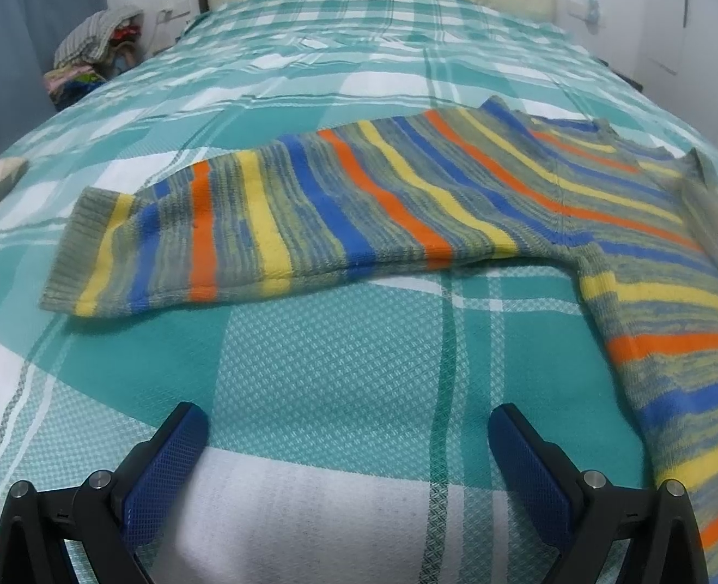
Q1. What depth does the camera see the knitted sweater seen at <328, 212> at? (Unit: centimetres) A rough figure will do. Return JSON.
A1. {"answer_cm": 14}

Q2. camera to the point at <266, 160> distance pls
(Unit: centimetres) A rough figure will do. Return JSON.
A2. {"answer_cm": 17}

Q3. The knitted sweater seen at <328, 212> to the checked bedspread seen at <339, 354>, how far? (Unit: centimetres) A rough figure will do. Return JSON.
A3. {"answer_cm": 7}

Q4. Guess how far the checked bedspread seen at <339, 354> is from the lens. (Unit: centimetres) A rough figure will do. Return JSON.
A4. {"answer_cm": 10}

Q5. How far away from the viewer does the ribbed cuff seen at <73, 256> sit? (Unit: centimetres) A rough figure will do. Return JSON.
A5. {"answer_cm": 12}

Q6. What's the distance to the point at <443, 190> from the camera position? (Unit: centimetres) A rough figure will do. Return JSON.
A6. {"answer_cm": 15}

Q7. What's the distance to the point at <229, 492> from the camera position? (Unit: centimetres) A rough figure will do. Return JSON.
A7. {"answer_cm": 7}

